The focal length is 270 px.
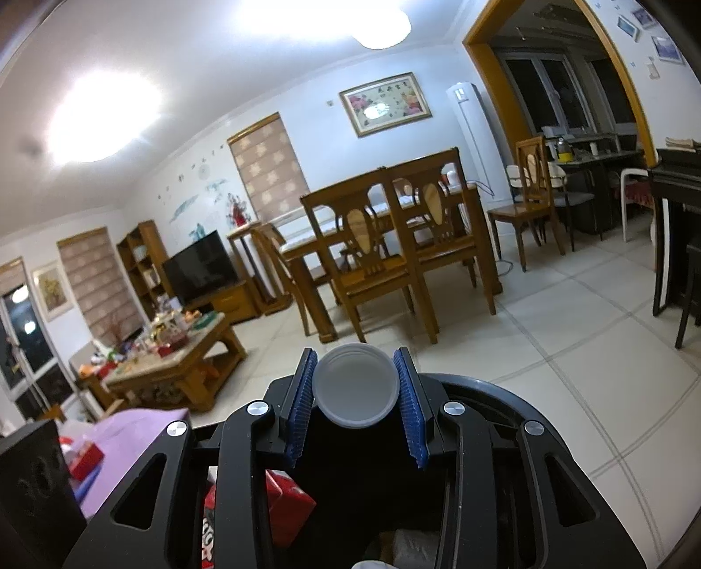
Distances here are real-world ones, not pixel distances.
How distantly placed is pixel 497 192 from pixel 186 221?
4.285 m

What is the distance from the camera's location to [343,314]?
2.431m

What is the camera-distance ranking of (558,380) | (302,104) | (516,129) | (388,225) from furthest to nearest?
(302,104) → (516,129) → (388,225) → (558,380)

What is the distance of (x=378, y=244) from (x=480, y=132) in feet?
7.497

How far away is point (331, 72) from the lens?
274.5 cm

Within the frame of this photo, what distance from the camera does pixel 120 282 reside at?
3.414 meters

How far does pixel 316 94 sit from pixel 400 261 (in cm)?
278.9

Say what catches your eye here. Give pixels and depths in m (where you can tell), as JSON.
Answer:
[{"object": "bin", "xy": [492, 391]}, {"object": "white round cap", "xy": [356, 385], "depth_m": 0.111}]

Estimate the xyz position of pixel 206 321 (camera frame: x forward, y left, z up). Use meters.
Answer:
(2.121, 1.243, -0.311)

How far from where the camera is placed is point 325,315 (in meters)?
2.072

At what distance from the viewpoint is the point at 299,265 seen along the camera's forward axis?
6.224ft

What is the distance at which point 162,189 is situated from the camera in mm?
3431

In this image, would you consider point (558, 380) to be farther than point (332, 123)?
No

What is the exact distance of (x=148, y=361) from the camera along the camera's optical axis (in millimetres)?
1750

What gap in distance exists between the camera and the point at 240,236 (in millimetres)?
3130

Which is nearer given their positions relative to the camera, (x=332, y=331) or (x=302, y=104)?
(x=332, y=331)

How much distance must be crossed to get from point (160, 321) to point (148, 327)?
222.3 centimetres

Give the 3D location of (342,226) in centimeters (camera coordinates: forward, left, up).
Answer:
(133.5, 3.9, 28.8)
